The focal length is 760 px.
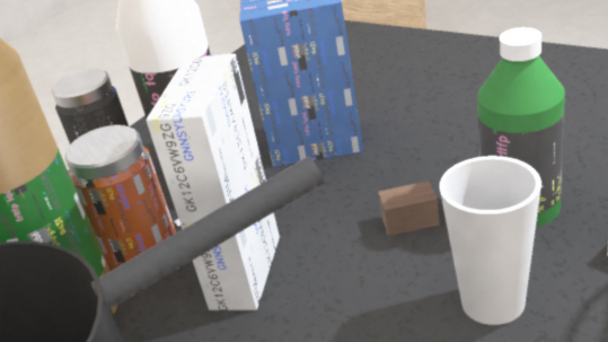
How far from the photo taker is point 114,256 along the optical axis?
26.52 inches

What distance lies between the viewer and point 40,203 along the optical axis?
0.564 metres

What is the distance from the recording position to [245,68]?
1013 millimetres

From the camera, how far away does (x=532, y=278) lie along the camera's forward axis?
0.605 metres

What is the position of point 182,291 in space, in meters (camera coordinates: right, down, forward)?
(-0.106, 0.105, 0.661)

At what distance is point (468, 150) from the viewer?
30.19 inches

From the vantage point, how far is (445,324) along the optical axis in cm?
57.9

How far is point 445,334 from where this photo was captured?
0.570 metres

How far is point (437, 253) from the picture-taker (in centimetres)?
64.8

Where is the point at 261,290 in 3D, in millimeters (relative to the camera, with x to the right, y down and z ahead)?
(-36, 101, 639)

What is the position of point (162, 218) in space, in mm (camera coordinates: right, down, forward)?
(-126, 42, 678)

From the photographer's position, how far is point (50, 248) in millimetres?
552
